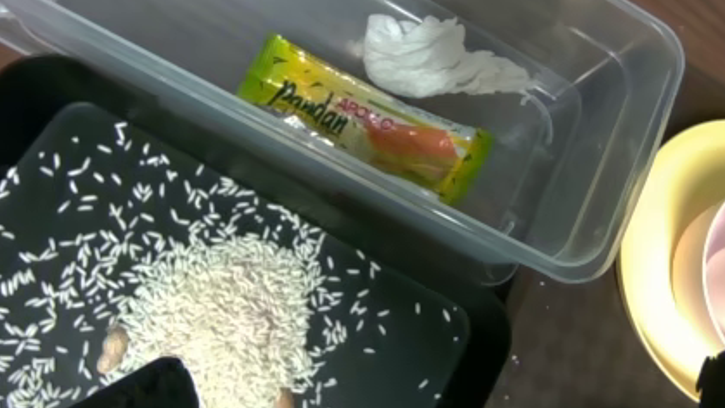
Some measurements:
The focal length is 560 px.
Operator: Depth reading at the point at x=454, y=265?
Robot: 30.9 centimetres from the camera.
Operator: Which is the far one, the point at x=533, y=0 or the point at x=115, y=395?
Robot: The point at x=533, y=0 is further.
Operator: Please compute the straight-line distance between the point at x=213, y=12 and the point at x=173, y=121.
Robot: Looks like 7.1 centimetres.
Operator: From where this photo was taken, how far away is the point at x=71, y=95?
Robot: That's 30.9 centimetres.
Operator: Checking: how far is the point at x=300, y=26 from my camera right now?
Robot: I'd say 33.1 centimetres.
